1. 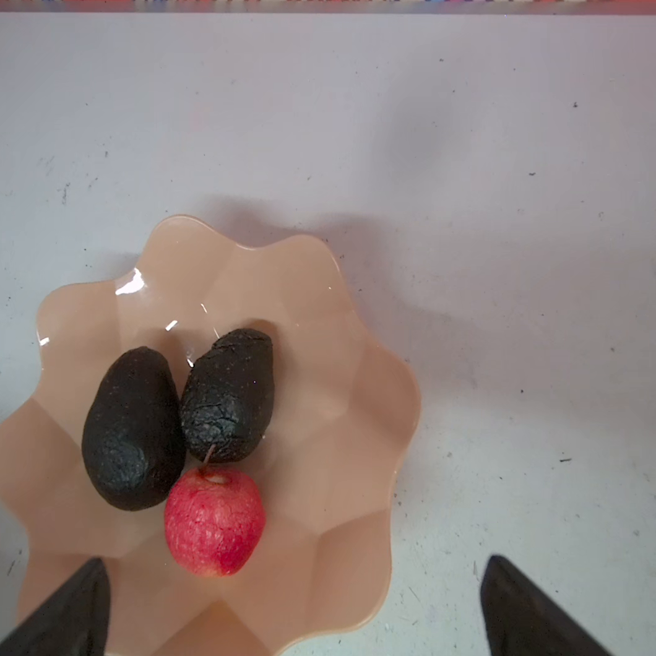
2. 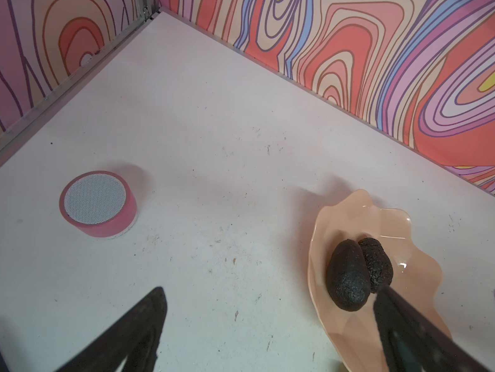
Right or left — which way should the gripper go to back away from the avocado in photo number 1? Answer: Right
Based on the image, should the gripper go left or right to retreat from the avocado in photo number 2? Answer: Left
